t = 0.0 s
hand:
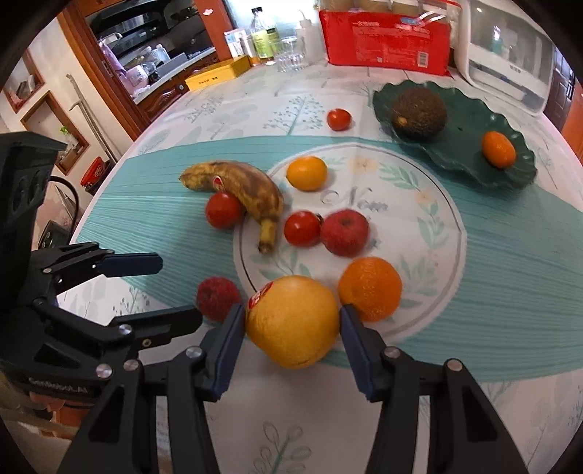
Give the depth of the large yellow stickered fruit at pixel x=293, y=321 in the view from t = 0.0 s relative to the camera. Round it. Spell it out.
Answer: ten centimetres
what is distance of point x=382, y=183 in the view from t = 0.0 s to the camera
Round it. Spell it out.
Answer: nineteen centimetres
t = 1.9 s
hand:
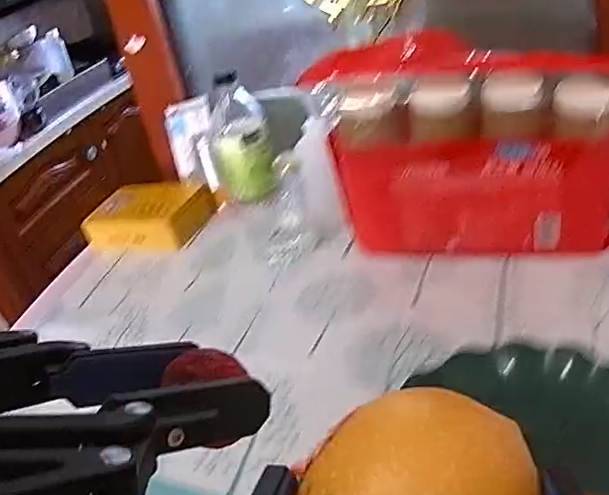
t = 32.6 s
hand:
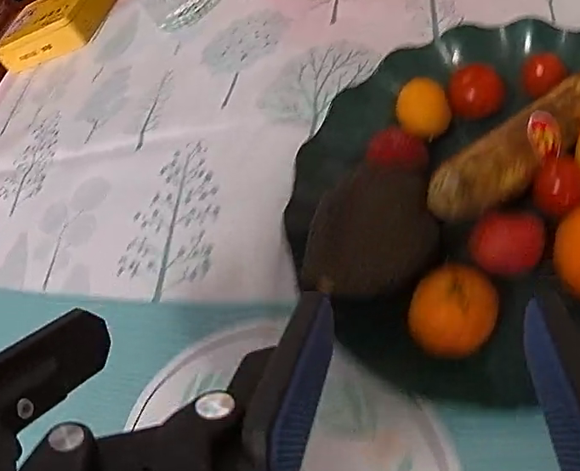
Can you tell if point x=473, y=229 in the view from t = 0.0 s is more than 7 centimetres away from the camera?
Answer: yes
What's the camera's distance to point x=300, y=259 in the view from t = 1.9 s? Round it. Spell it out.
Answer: sixty-five centimetres
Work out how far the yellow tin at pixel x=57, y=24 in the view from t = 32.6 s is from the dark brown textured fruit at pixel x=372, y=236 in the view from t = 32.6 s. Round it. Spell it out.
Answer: fifty-four centimetres
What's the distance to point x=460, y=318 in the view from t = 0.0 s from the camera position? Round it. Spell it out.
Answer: twelve centimetres
